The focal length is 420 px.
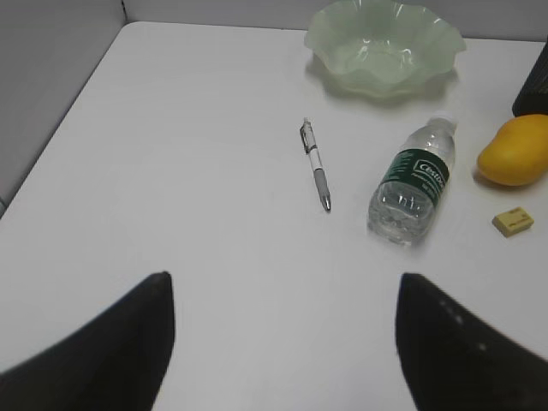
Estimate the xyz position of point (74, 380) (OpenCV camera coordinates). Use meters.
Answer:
(-0.032, 0.031, 0.069)

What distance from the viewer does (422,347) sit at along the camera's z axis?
100 millimetres

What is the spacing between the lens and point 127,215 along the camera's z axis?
0.433m

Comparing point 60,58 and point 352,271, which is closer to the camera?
point 352,271

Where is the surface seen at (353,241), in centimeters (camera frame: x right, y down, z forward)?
(7.8, 5.1, 41.4)

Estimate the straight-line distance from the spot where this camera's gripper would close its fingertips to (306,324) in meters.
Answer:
0.251

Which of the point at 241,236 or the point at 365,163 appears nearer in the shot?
the point at 241,236

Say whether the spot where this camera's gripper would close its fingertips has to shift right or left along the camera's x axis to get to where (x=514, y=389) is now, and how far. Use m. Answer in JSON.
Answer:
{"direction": "right", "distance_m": 0.035}

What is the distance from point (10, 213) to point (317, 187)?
1.042 ft

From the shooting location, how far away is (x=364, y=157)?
49.4 cm

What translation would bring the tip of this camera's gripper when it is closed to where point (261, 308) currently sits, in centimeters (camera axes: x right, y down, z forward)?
(-1.4, 6.8, 24.6)

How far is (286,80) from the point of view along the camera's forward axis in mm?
595

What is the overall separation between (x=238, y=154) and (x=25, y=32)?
0.871 feet

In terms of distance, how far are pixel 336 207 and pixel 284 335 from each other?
5.83 inches

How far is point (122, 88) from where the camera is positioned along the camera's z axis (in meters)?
0.579

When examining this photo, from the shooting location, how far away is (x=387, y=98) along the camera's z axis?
570 millimetres

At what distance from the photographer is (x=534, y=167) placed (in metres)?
0.437

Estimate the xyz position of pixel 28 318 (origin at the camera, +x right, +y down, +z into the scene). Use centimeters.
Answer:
(-20.7, 10.9, 35.8)

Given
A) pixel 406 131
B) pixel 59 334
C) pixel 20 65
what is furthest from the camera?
pixel 406 131

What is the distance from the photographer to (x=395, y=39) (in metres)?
0.643

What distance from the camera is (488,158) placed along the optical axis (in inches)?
17.61

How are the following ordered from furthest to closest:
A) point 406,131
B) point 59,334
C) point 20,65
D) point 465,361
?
point 406,131, point 20,65, point 59,334, point 465,361

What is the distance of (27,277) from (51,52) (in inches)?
11.08

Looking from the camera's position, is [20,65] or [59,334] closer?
[59,334]

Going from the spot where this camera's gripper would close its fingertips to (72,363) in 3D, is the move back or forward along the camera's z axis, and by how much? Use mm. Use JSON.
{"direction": "back", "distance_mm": 46}

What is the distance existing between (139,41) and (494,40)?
0.560 m

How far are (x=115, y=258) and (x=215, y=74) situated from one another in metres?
0.313
